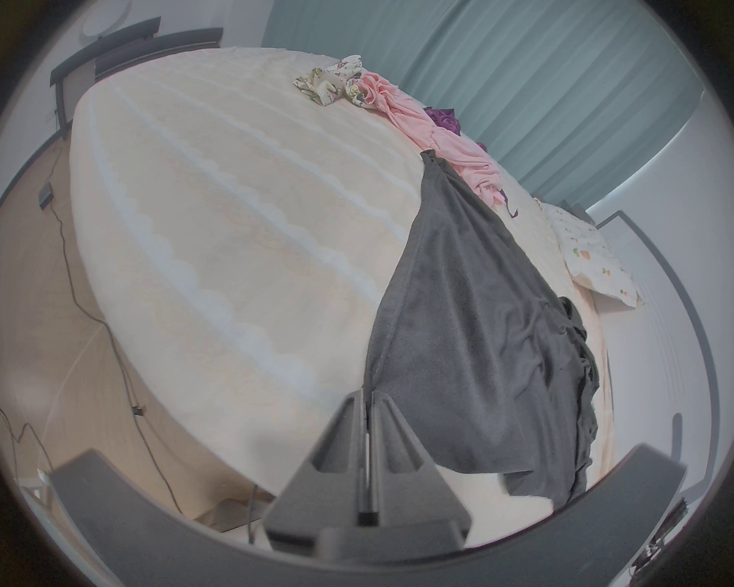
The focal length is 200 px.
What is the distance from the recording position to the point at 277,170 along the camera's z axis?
6.17 inches

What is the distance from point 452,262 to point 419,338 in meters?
0.087

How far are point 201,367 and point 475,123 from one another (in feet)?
5.674

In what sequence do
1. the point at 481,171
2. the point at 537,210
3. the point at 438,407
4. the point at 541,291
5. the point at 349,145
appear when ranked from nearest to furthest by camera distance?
the point at 438,407 < the point at 349,145 < the point at 541,291 < the point at 481,171 < the point at 537,210

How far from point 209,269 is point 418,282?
14.7 centimetres

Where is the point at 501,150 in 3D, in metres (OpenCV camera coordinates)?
(0.949, -1.003, 1.028)

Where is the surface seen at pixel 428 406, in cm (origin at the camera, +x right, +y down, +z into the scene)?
(4.0, 7.3, 11.4)

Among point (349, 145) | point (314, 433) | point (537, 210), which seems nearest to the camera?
point (314, 433)

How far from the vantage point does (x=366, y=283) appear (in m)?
0.144

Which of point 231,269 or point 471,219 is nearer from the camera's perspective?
point 231,269

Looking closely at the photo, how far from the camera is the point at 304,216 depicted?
14.7cm

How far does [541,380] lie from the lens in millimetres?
173

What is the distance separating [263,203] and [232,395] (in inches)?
5.30

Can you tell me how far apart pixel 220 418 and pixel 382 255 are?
0.156 metres

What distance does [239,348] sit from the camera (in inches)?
3.66

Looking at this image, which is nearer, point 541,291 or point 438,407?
point 438,407

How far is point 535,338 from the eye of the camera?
192 millimetres

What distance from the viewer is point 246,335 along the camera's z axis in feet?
0.318

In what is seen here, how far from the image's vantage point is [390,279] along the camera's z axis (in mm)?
152

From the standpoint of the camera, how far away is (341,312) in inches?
4.96

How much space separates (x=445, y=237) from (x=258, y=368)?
0.195 metres

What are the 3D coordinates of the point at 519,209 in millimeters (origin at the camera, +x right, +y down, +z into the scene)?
(488, -270, 504)

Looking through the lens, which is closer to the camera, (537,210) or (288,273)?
(288,273)
